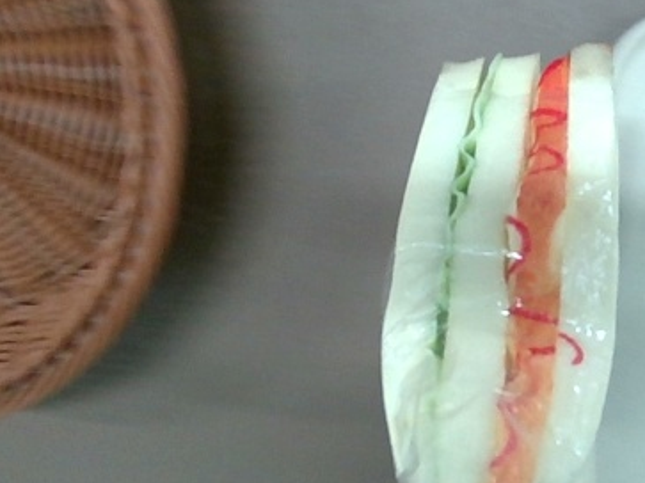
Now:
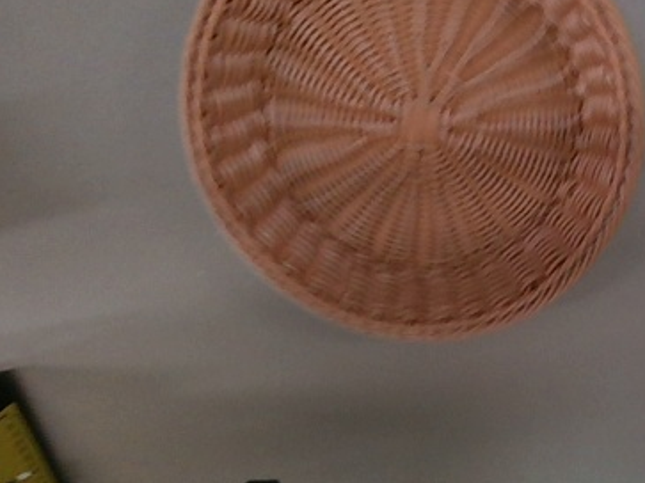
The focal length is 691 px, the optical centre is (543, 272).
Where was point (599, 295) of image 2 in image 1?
[164, 431]
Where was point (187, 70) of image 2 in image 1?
out of view
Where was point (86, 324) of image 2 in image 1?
out of view
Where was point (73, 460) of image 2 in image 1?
out of view
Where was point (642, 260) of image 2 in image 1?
[237, 400]
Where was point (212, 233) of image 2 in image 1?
out of view
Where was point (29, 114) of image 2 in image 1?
out of view
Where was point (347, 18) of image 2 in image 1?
out of view
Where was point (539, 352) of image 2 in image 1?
out of view
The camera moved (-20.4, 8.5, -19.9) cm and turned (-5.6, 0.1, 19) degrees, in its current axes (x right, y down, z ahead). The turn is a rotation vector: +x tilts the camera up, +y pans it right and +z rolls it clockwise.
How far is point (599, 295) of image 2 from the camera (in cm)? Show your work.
Same point in image 1: (164, 431)
Lens distortion: small
Corrected for the turn = (164, 431) rotated by (5.6, -0.1, -19) degrees = (232, 474)
Shift in x = 232 - 599 = -367 px
Pixels from centre = 232 - 543 = -311 px
Depth = (focal length * move right - pixels from centre * move ahead) / shift = (691 * (-20.4) - (-311) * (-19.9)) / (-367) = (-14096.4 - 6188.9) / (-367) = -20285.3 / (-367) = 55.3 cm
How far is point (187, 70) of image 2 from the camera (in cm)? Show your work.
Same point in image 1: out of view, so can't triangulate
Depth by eye: about 41.9 cm
